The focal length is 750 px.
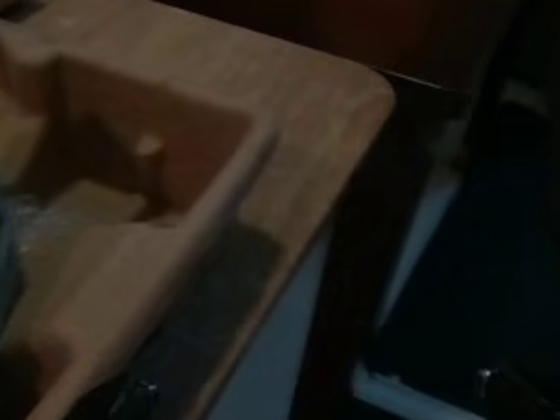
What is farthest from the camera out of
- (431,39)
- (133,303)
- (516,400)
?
(431,39)

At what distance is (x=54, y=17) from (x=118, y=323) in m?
0.235

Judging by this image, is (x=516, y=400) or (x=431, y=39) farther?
(x=431, y=39)

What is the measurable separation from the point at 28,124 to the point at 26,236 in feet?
0.207

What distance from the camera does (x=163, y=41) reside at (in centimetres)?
35.5

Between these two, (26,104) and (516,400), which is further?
(26,104)

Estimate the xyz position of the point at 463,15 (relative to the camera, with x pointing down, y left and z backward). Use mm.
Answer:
(-113, -107, -452)

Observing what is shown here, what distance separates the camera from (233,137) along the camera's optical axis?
0.236 metres

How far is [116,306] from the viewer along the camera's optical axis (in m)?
0.169

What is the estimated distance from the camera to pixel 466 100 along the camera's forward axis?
0.388 m

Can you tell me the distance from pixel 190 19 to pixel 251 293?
191 mm

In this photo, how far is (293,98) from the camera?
0.328 meters

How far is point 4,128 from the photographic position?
9.69 inches

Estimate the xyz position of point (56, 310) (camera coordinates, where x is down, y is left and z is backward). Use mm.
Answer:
(24, 53, -173)

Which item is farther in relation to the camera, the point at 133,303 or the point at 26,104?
the point at 26,104

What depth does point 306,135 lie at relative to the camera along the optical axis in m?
0.306

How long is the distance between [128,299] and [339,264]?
327mm

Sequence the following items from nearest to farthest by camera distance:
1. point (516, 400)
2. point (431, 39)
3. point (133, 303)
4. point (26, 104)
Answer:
point (516, 400), point (133, 303), point (26, 104), point (431, 39)

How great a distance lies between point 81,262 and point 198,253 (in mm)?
29

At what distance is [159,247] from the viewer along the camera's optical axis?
18.5 cm

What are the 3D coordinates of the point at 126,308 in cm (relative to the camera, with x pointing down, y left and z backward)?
(2.2, 3.5, -16.9)

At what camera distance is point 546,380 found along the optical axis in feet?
0.320

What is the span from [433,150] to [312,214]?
6.47 inches
